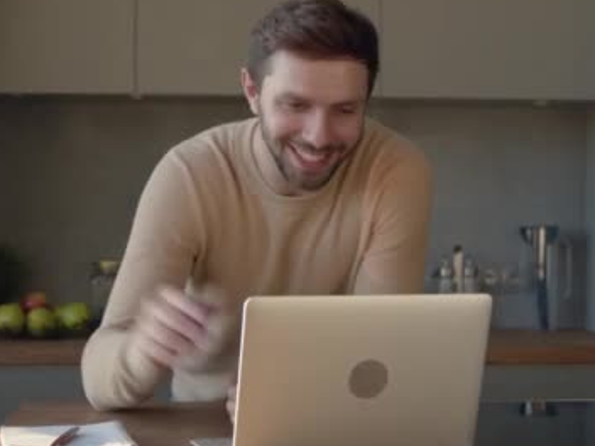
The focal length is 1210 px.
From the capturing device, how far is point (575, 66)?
127 inches

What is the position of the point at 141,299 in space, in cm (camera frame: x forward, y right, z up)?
(187, -24, -12)

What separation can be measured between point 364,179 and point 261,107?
261 millimetres

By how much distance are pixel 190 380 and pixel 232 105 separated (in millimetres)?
1482

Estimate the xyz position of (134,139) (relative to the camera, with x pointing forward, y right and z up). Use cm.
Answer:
(355, -47, 24)

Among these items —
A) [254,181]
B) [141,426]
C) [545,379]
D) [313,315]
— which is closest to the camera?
[313,315]

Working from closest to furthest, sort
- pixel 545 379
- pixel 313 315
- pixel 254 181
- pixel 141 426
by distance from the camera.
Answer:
pixel 313 315, pixel 141 426, pixel 254 181, pixel 545 379

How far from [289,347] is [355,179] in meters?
0.72

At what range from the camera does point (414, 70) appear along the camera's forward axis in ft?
10.5

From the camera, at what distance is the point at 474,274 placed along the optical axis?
343 centimetres

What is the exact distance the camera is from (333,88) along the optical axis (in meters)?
1.79

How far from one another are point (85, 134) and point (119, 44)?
463 millimetres

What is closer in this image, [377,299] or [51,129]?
[377,299]

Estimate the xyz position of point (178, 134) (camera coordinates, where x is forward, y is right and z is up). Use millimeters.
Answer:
(3545, -346, 258)

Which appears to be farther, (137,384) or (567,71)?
(567,71)

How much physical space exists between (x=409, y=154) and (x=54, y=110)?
1733 millimetres

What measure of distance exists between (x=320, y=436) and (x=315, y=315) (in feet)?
0.51

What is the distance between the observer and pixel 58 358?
2.96m

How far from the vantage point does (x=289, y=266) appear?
2.09m

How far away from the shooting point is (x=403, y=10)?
320cm

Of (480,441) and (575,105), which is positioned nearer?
(480,441)

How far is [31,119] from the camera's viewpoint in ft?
11.6

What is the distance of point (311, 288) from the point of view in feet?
6.84
